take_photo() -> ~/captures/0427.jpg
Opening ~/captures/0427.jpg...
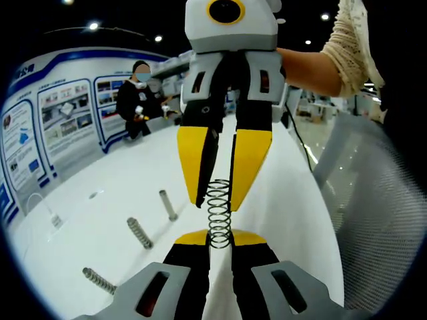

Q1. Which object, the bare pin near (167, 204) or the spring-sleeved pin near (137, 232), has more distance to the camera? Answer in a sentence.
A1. Depth comparison of the bare pin near (167, 204) and the spring-sleeved pin near (137, 232): the farther is the bare pin.

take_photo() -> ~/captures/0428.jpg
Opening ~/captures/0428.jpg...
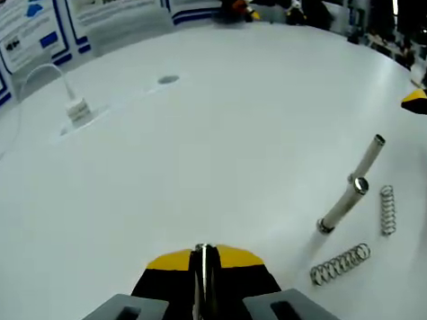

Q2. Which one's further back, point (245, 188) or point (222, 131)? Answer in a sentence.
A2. Between point (245, 188) and point (222, 131), the one lying at greater depth is point (222, 131).

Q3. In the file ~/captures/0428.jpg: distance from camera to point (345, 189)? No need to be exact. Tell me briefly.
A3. The distance from the camera to point (345, 189) is 0.15 m.

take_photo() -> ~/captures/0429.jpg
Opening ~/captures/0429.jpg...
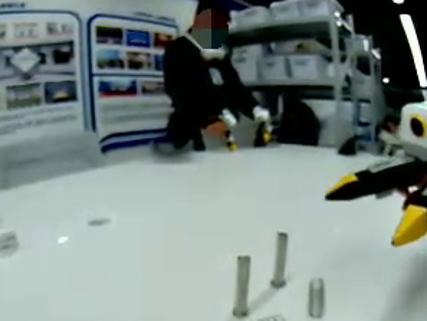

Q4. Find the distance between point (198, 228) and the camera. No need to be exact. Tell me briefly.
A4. The distance from the camera to point (198, 228) is 0.47 m.

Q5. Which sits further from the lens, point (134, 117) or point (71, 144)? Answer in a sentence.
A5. Comparing point (134, 117) and point (71, 144), the more distant object is point (134, 117).

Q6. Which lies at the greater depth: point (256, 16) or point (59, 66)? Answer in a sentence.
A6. Depth comparison of point (256, 16) and point (59, 66): the farther is point (256, 16).

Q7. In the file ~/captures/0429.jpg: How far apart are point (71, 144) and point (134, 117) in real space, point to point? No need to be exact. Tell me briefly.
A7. The distance of point (71, 144) from point (134, 117) is about 1.48 m.

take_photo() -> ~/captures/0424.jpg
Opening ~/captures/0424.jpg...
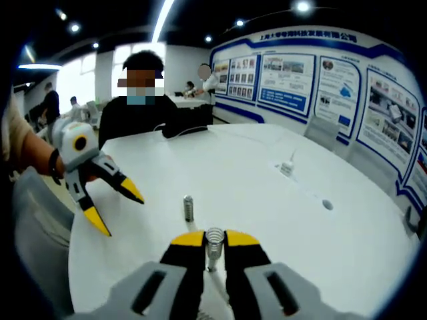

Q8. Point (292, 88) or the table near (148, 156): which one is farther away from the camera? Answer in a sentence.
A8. Checking point (292, 88) against the table near (148, 156), the farther from the camera turns out to be point (292, 88).

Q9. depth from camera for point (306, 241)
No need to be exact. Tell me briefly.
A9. From the lens, point (306, 241) is about 0.20 m away.

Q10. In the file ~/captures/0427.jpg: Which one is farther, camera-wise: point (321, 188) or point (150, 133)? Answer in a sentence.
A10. Of point (321, 188) and point (150, 133), the one farther from the camera is point (150, 133).

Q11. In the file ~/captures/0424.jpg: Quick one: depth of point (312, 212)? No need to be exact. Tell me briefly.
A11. The z-distance from the camera to point (312, 212) is 0.26 m.

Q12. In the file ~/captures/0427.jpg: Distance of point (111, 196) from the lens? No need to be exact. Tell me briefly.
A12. Point (111, 196) is at a depth of 0.31 m.

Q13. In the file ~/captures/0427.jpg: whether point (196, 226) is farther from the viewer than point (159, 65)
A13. nope

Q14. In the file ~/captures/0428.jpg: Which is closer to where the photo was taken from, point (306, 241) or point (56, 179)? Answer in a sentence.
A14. Of point (306, 241) and point (56, 179), the shallower in depth is point (306, 241).

